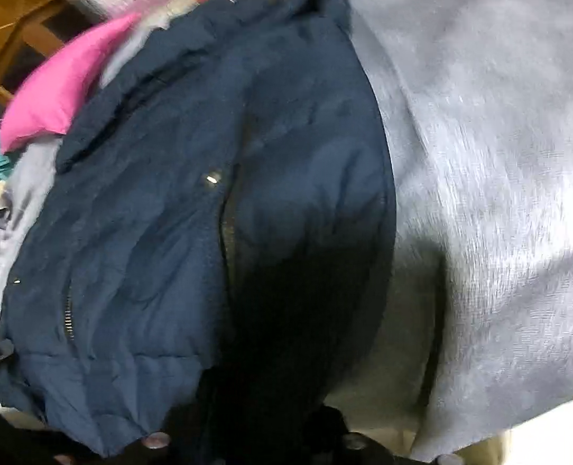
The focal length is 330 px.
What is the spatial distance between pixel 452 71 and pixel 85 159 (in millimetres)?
405

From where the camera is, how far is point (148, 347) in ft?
0.499

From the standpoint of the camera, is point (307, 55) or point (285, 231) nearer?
point (285, 231)

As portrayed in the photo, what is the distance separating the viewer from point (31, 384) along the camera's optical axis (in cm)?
21.5

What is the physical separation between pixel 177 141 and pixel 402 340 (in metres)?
0.184

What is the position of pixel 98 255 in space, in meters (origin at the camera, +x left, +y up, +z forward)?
(0.126, -0.012, 0.192)

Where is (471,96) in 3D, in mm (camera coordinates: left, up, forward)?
(-91, 69, 130)

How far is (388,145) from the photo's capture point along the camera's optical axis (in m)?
0.143

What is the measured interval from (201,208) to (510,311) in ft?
0.479

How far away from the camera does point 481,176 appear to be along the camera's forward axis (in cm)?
11.4

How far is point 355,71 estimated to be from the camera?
6.50 inches

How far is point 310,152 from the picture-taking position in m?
0.150

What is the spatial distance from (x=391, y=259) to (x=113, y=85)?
1.328 ft

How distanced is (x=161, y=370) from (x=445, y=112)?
0.190 metres

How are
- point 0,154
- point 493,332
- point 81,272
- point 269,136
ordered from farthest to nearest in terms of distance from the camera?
1. point 0,154
2. point 81,272
3. point 269,136
4. point 493,332

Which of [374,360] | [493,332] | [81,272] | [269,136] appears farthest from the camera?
[81,272]

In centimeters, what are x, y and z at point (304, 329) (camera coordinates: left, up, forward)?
(-0.7, -3.6, 11.8)

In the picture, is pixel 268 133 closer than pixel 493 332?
No

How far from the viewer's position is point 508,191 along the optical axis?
4.18 inches

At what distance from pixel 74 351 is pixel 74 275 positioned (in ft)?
0.188

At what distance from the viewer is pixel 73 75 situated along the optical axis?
0.570 m

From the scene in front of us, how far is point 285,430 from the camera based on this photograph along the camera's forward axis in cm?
9.4

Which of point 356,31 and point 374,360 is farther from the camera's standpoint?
point 356,31
